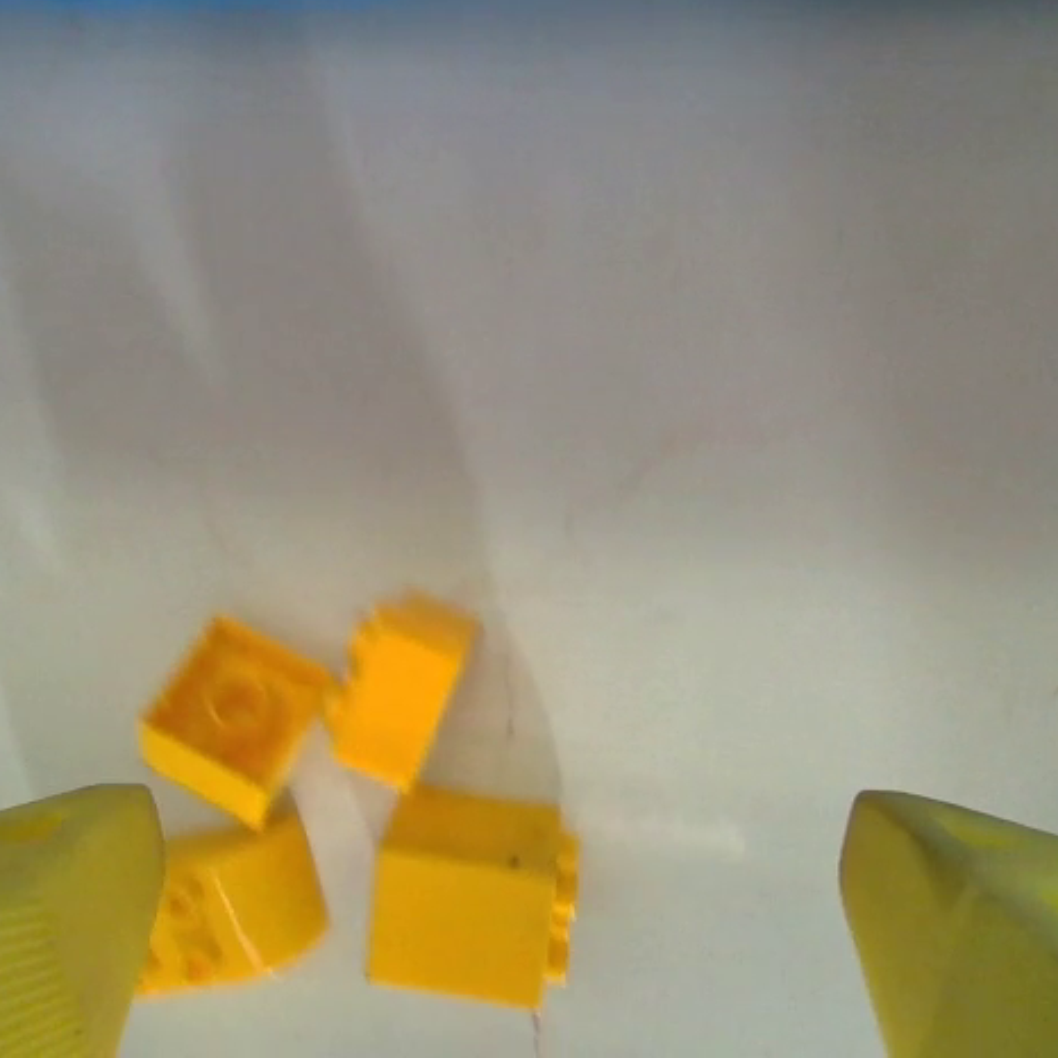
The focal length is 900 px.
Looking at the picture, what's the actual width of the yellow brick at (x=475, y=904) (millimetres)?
42 millimetres
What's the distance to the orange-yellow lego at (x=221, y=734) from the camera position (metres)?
0.193 metres
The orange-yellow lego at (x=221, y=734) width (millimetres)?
32 millimetres
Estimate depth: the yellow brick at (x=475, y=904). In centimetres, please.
18.4 centimetres
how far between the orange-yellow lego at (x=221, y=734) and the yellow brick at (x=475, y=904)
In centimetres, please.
6.5 centimetres
